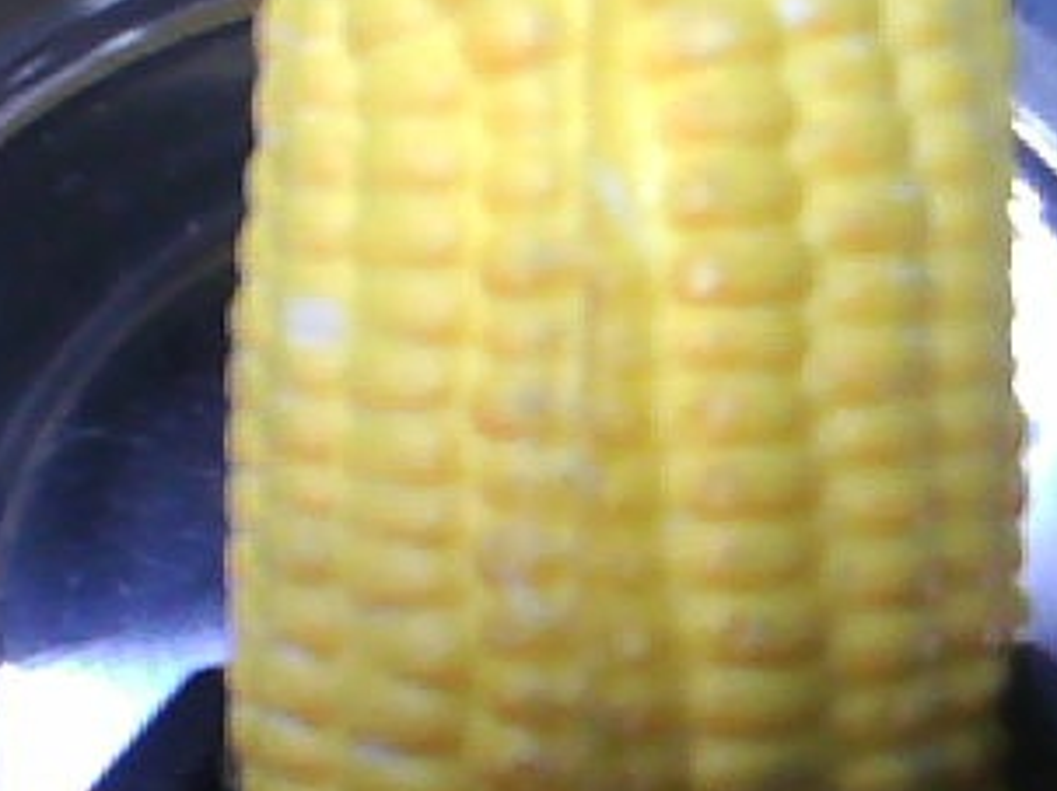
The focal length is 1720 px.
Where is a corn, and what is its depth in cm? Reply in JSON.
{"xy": [621, 404], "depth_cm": 8.0}
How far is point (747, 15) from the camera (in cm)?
8.2
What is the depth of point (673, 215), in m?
0.080
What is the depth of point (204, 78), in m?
0.226
